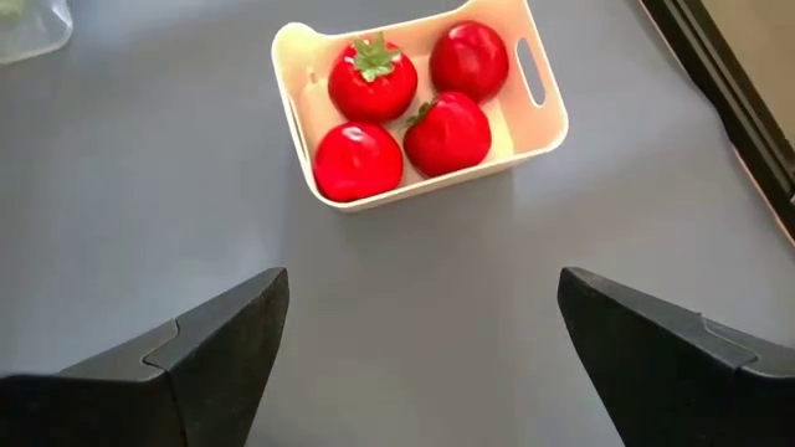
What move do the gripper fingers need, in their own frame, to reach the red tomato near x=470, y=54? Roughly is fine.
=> Right: 47 mm / up: 70 mm / forward: 250 mm
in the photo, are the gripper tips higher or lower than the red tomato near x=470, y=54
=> Lower
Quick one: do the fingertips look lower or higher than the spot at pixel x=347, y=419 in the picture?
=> Higher
